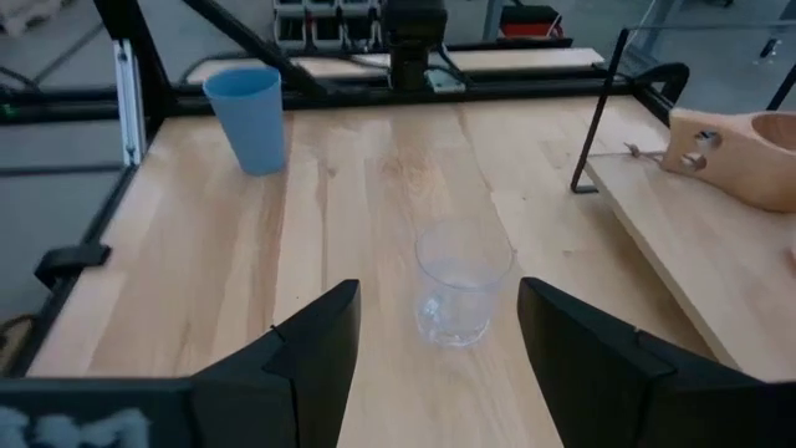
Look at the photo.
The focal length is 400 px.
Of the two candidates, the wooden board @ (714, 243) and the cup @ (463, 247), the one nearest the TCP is the cup.
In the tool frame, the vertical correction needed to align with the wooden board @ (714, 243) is 8.3 cm down.
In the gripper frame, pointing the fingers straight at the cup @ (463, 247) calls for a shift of 4.2 cm right and 7.8 cm down.
